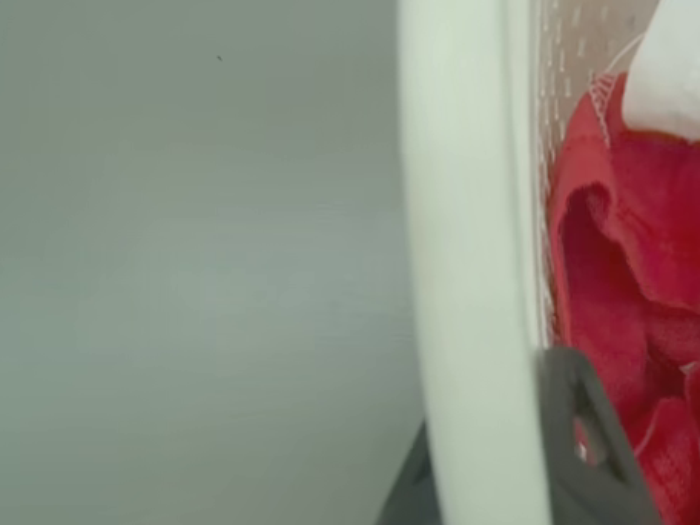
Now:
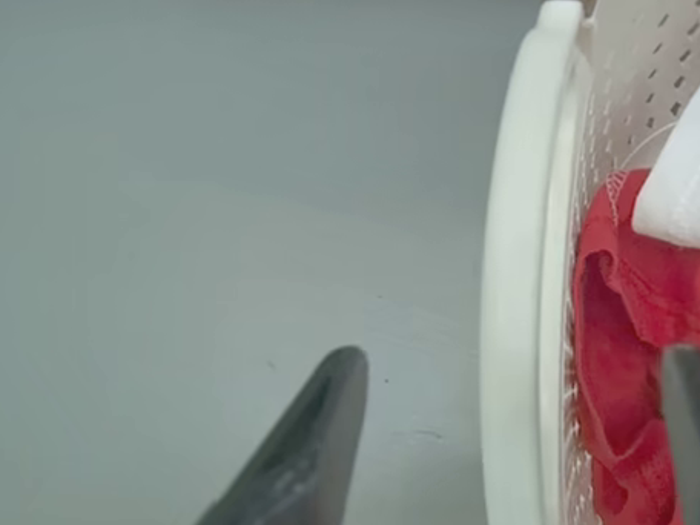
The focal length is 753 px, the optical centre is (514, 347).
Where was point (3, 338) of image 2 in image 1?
out of view
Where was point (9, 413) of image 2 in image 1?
out of view
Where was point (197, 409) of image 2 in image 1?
out of view
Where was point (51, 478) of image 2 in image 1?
out of view
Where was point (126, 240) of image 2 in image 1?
out of view
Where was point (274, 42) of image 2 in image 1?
out of view
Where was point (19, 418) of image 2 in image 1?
out of view
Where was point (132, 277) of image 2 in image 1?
out of view
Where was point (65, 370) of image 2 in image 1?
out of view
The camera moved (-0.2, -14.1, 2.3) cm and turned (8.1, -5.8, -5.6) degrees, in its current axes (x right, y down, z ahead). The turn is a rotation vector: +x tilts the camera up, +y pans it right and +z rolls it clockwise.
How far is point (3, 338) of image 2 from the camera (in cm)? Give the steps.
Same point in image 1: out of view, so can't triangulate
Depth ≈ 30.8 cm
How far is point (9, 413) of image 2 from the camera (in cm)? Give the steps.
Same point in image 1: out of view, so can't triangulate
Depth ≈ 30.7 cm
